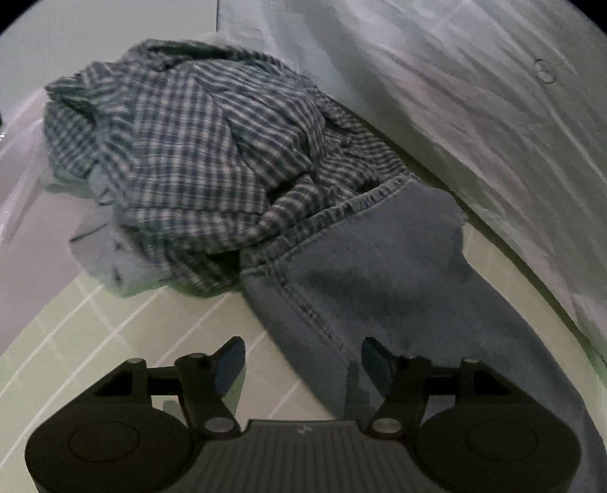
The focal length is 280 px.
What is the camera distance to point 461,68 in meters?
0.217

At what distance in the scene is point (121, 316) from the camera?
0.163 m

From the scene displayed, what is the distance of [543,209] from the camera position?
0.770 ft

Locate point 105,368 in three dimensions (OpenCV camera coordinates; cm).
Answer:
(-13.0, 6.4, 14.2)

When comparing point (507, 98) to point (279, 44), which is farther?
point (279, 44)

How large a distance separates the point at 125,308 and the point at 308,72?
13.81 inches

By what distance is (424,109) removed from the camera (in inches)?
10.43

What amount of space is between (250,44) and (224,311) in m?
0.384

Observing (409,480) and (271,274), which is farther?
(271,274)

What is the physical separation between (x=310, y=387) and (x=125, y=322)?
0.132 meters

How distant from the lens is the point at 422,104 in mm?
263

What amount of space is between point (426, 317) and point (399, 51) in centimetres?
29.8

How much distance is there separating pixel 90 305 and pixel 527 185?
1.412 feet

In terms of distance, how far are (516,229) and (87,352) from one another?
0.435 m

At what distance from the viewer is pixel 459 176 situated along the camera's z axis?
28.4cm

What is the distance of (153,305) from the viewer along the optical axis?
0.174 m

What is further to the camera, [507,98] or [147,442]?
[507,98]

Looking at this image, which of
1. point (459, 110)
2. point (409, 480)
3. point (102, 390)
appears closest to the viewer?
point (409, 480)

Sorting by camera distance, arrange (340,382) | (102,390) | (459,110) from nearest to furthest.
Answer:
(102,390) → (340,382) → (459,110)

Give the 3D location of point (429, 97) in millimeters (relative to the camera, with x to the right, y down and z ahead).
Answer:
(142, -197, 256)

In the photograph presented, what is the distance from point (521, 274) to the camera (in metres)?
0.295

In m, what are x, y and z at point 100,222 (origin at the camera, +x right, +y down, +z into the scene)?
(-0.163, -0.038, 0.181)

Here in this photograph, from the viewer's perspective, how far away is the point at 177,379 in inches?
3.18
